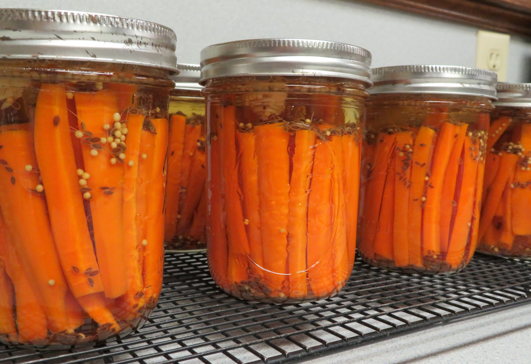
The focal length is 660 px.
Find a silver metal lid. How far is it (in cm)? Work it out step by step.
Pixel: (286, 59)
Endpoints: (202, 58), (370, 59)
Size in the image = √((370 - 202)² + (59 - 58)²) = 168 px
True size ≈ 9.2 cm
Distance = focal length · true size / size in the image = 660 · 9.2 / 168 = 36.1 cm
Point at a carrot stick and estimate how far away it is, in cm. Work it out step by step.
Pixel: (63, 191)
Endpoints: (43, 84), (84, 294)
Size in the image = √((84 - 43)² + (294 - 84)²) = 214 px
True size ≈ 10.2 cm
Distance = focal length · true size / size in the image = 660 · 10.2 / 214 = 31.5 cm
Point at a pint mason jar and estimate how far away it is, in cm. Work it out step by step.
Pixel: (284, 165)
Endpoints: (280, 301), (286, 39)
Size in the image = √((286 - 280)² + (301 - 39)²) = 262 px
True size ≈ 14.8 cm
Distance = focal length · true size / size in the image = 660 · 14.8 / 262 = 37.3 cm
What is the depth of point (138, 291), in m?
0.34
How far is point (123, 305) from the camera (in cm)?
33.0
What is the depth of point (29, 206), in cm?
31.2
